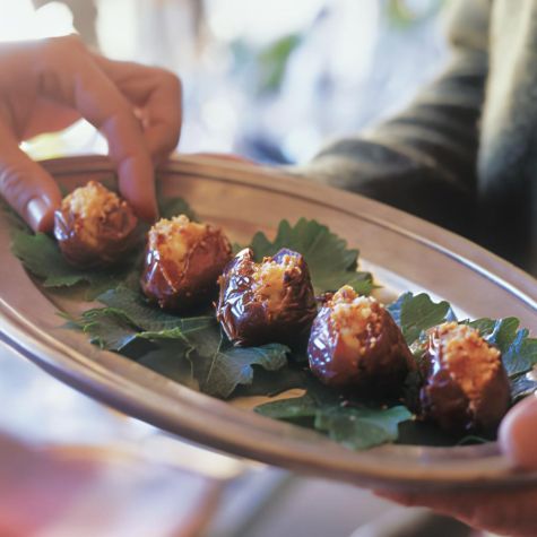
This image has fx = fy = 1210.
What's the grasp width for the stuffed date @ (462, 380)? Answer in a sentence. The stuffed date @ (462, 380) measures 0.029 m across.
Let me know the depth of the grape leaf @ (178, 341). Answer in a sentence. Measured from the camera, the grape leaf @ (178, 341) is 0.425 m away.
